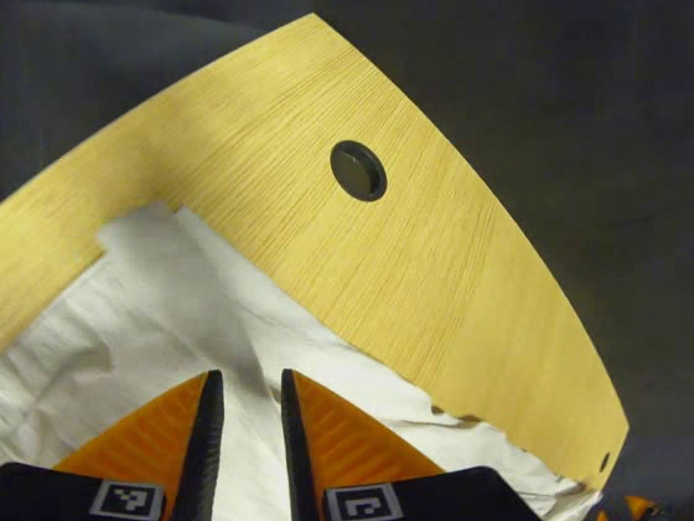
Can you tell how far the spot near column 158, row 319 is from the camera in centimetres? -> 18.1 centimetres
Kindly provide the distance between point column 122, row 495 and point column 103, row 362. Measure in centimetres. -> 12.2 centimetres
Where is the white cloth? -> The white cloth is on the wooden table.
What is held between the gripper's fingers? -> Nothing, they're open
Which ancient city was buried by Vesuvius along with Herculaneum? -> Pompeii
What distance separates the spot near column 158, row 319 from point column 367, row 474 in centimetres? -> 14.1 centimetres
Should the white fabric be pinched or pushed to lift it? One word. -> Pinched
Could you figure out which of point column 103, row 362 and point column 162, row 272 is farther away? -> point column 162, row 272
